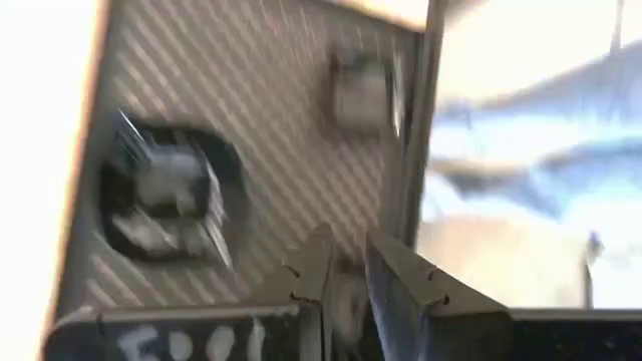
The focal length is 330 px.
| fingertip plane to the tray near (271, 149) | 13.8 centimeters |
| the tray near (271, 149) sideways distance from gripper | left: 4.9 centimeters |
